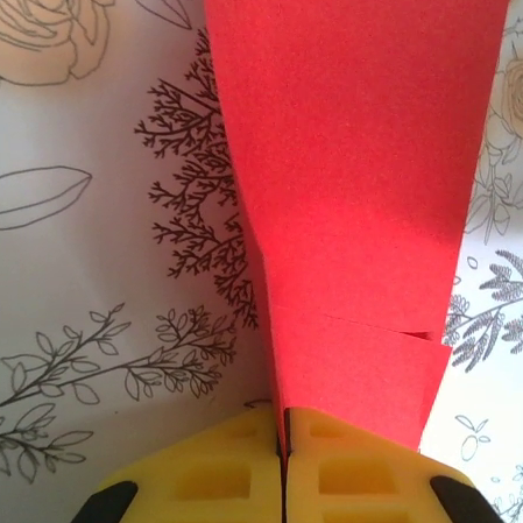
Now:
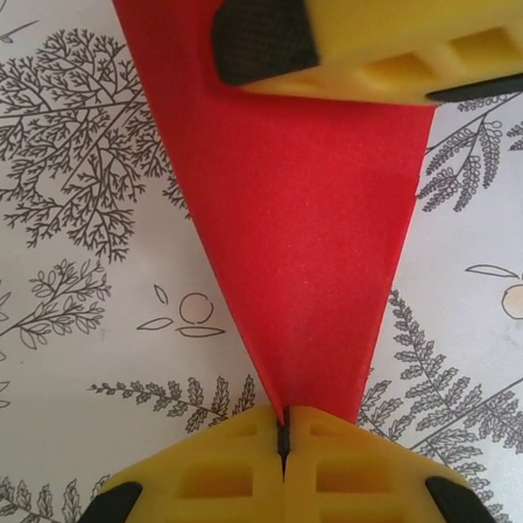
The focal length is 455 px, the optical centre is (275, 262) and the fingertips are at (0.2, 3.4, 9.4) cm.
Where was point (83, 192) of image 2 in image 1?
[242, 238]
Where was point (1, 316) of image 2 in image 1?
[110, 348]
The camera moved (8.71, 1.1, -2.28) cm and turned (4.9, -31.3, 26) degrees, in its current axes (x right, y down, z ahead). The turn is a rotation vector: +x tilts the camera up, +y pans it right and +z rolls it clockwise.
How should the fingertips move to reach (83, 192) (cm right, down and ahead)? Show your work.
In image 1: (242, 238)
Lens distortion: small
With the camera's turn undone = (242, 238) rotated by (-4.9, 31.3, -26) degrees = (500, 234)
Shift in x = 500 - 83 = 417 px
Pixels from centre = 500 - 275 = 225 px
Depth = (focal length * move right - pixels from centre * move ahead) / shift = (455 * 8.71 - 225 * (-2.28)) / 417 = (3963.05 - (-513)) / 417 = 4476.05 / 417 = 10.7 cm
Right of the camera = (x - centre x) * depth / focal length = (83 - 275) * 10.7 / 455 = -4.5 cm
Down from the camera = (y - centre y) * depth / focal length = (192 - 262) * 10.7 / 455 = -1.6 cm
From the fingertips = (right, down, depth) - fingertips = (-4.5, -1.6, 10.7) - (0.2, 3.4, 9.4) = (-4.7, -5.0, 1.3) cm
Between the fingers? no
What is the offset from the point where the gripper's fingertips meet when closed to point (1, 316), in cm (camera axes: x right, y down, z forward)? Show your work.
In image 1: (110, 348)
Lens distortion: small
With the camera's turn undone = (110, 348) rotated by (-4.9, 31.3, -26) degrees = (421, 394)
Shift in x = 421 - 1 = 420 px
Pixels from centre = 421 - 275 = 146 px
Depth = (focal length * move right - pixels from centre * move ahead) / shift = (455 * 8.71 - 146 * (-2.28)) / 420 = (3963.05 - (-332.88)) / 420 = 4295.93 / 420 = 10.2 cm
Right of the camera = (x - centre x) * depth / focal length = (1 - 275) * 10.2 / 455 = -6.1 cm
Down from the camera = (y - centre y) * depth / focal length = (316 - 262) * 10.2 / 455 = 1.2 cm
From the fingertips = (right, down, depth) - fingertips = (-6.1, 1.2, 10.2) - (0.2, 3.4, 9.4) = (-6.3, -2.2, 0.8) cm
Between the fingers? no
